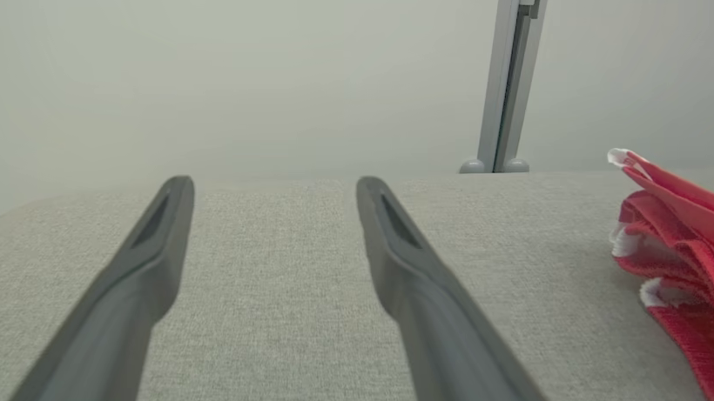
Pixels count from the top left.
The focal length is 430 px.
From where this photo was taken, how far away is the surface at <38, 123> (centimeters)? 65.6
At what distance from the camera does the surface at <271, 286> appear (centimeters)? 28.6
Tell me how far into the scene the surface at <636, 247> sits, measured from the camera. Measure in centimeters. 27.1
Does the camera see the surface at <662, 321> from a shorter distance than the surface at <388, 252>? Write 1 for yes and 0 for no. 0
